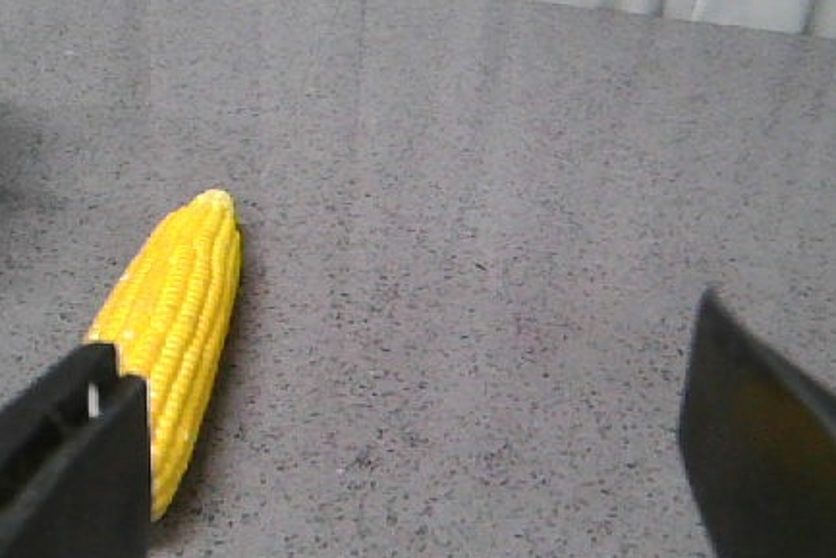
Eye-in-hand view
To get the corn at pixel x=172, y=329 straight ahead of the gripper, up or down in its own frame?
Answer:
down
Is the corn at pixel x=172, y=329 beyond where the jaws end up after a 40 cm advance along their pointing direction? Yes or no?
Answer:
no
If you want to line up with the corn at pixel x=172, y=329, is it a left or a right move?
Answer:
left
